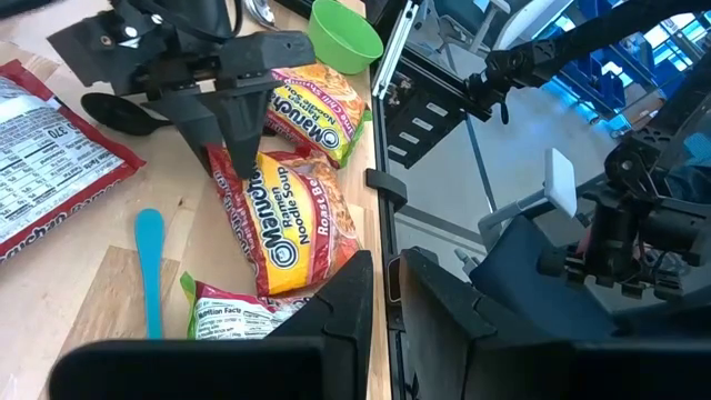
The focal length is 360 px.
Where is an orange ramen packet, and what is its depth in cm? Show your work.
Location: (284, 205)
Opposite edges: (266, 153), (313, 283)
Span in the image = sqrt((313 - 266)^2 + (283 - 153)^2) = 138 px
Physical span: about 11.6 cm
Distance from the camera = focal length * physical span / span in the image = 360 * 11.6 / 138 = 30.3 cm
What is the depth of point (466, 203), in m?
2.219
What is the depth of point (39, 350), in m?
0.199
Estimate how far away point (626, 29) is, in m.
0.509
